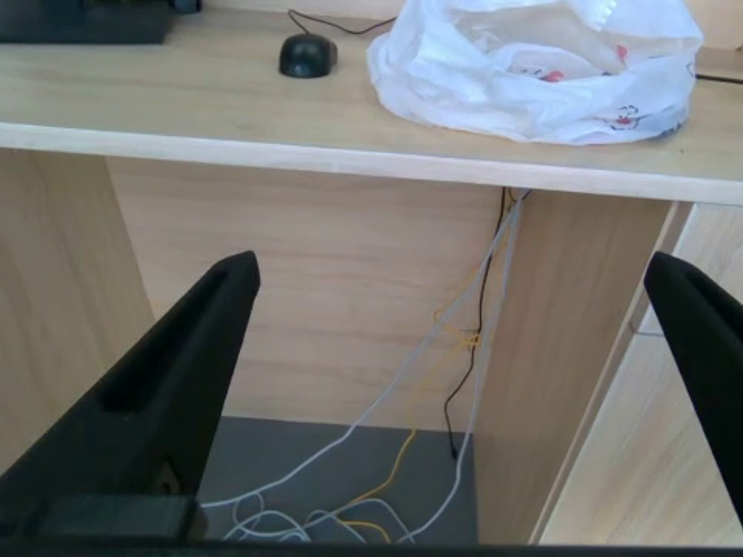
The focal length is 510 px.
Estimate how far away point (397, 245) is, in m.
0.996
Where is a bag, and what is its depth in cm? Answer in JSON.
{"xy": [534, 62], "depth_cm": 57.3}
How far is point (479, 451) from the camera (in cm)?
121.7
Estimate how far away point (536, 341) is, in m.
0.781
